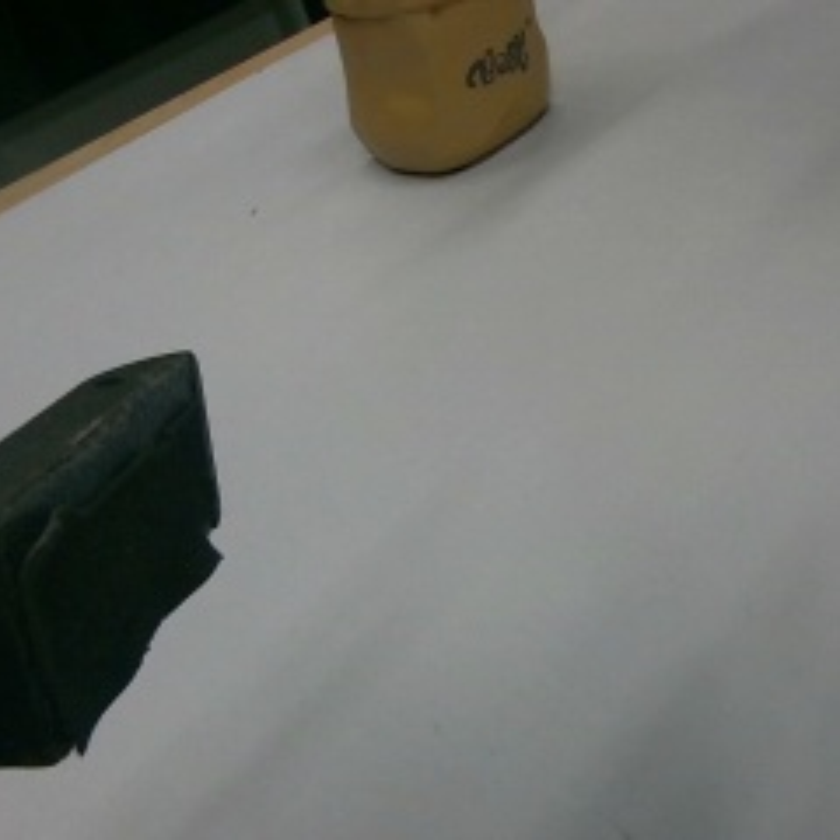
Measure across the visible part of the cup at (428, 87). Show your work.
Physical span: about 7.8 cm
Edge pixels: (348, 87), (547, 87)
Apparent span = 547 - 348 = 199 px
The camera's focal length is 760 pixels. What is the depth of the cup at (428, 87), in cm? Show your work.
Depth = focal length * physical span / apparent span = 760 * 7.8 / 199 = 29.8 cm
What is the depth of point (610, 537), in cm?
16.5
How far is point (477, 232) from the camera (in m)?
0.27
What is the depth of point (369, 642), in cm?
15.9
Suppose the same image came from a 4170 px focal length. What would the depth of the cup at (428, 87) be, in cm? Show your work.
Depth = focal length * physical span / apparent span = 4170 * 7.8 / 199 = 163.4 cm
